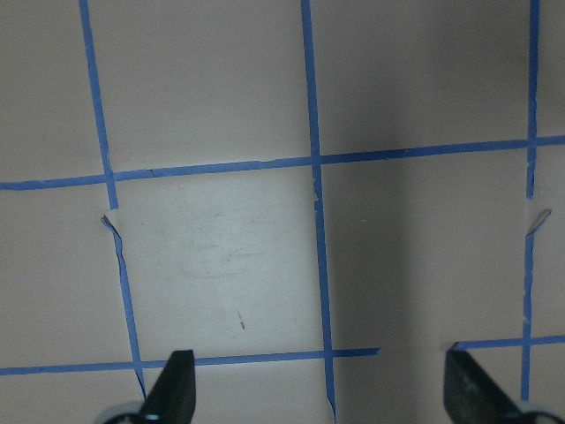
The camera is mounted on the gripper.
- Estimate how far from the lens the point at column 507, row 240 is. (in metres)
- 0.479 metres
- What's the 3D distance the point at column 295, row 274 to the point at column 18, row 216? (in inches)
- 13.4 inches
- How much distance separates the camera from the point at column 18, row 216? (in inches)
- 19.4 inches
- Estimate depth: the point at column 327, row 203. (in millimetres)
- 477 millimetres
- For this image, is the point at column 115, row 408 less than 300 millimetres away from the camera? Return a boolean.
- false
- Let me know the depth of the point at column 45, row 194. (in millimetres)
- 486 millimetres
